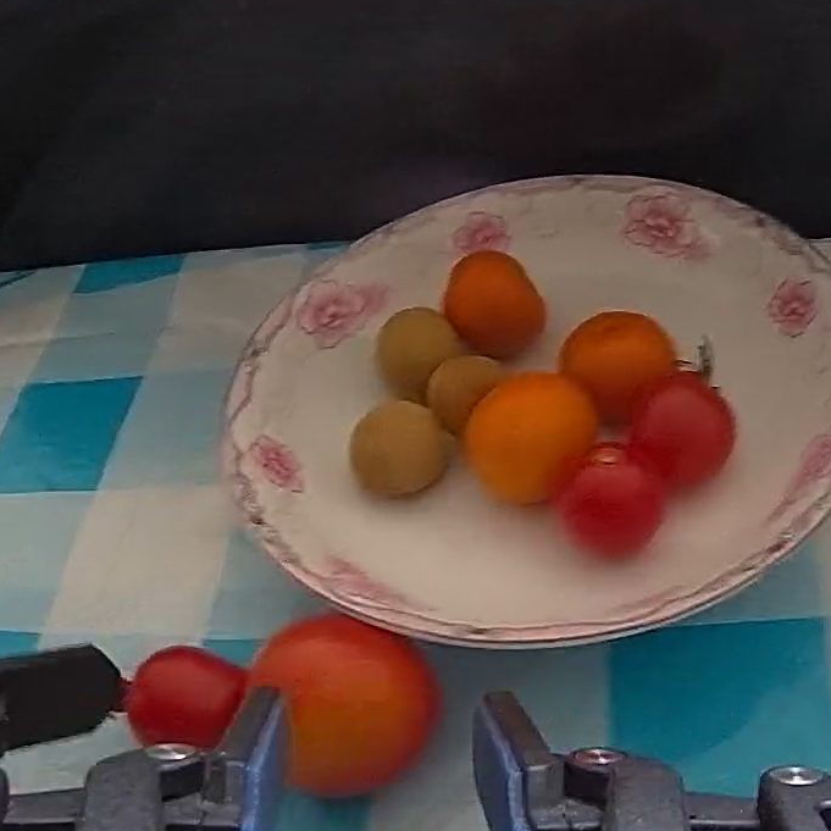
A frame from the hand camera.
If a text caption were centered exactly between the bigger orange-red tomato at (359, 690) and the small red tomato at (610, 503), on which side of the caption would the bigger orange-red tomato at (359, 690) be: right or left?
Answer:
left
Between the claim that the bigger orange-red tomato at (359, 690) is further left than the small red tomato at (610, 503) and the claim that the small red tomato at (610, 503) is further left than the bigger orange-red tomato at (359, 690), which is correct, the first claim or the second claim?
Answer:
the first claim
